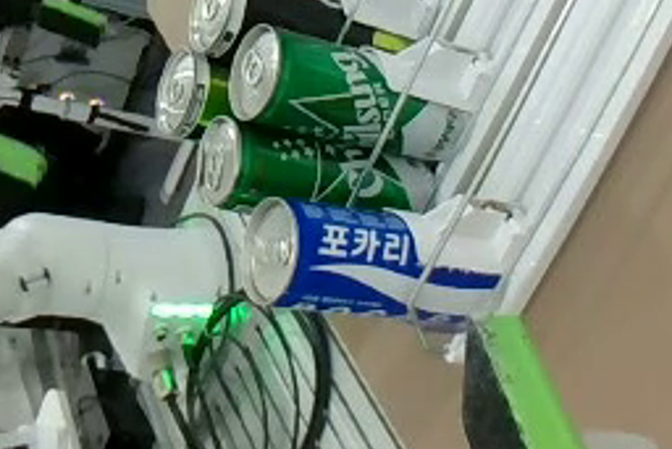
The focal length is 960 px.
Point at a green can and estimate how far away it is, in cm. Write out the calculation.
Location: (324, 90)
Endpoints: (337, 144), (361, 50)
Size in the image = √((361 - 337)² + (144 - 50)²) = 97 px
Actual size ≈ 5.2 cm
Distance from the camera = focal length × actual size / size in the image = 960 × 5.2 / 97 = 51.5 cm
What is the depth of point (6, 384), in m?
3.408
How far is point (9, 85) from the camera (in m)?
3.233
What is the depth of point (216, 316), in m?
1.027
